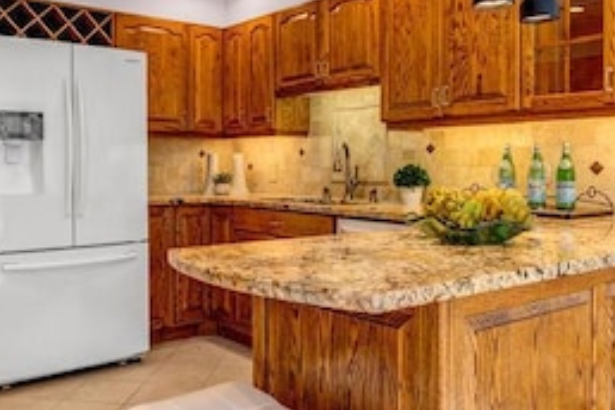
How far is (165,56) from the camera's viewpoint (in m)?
4.57

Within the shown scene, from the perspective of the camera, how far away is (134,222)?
3.90 meters

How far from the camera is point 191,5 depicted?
4.75 m

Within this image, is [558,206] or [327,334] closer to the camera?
[327,334]

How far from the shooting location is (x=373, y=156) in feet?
14.0

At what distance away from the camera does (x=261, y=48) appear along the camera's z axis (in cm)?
457

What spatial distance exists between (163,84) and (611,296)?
3.44m

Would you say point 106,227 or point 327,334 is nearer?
point 327,334

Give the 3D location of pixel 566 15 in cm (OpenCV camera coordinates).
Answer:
(110, -82, 290)

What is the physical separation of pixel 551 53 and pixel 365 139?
157 cm

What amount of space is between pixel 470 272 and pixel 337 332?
0.38 m

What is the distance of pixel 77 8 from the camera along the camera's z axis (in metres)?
4.17

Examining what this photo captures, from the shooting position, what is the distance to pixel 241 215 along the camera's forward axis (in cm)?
430

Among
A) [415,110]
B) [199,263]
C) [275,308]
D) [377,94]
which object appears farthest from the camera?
[377,94]

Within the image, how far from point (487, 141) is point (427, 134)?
0.44 metres

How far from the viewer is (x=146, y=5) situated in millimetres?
4531

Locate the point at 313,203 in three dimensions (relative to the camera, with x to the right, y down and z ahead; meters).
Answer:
(0.02, -0.01, 3.98)

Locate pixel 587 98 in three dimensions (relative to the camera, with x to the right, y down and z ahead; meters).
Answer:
(1.15, -0.45, 2.83)

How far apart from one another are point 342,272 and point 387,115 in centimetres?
240

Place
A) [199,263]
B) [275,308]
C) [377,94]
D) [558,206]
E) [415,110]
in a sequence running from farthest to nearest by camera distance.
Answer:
[377,94] > [415,110] > [558,206] > [275,308] > [199,263]

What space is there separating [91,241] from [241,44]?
1.89 meters

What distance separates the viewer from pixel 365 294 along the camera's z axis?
1.15 metres

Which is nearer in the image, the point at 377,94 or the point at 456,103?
the point at 456,103
